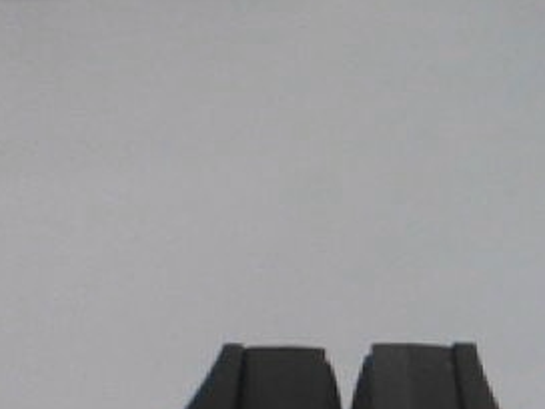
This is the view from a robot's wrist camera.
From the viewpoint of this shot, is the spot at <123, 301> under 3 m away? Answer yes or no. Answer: Yes
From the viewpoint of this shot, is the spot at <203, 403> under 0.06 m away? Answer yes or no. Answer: No
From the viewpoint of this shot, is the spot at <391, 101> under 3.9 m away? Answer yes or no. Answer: Yes
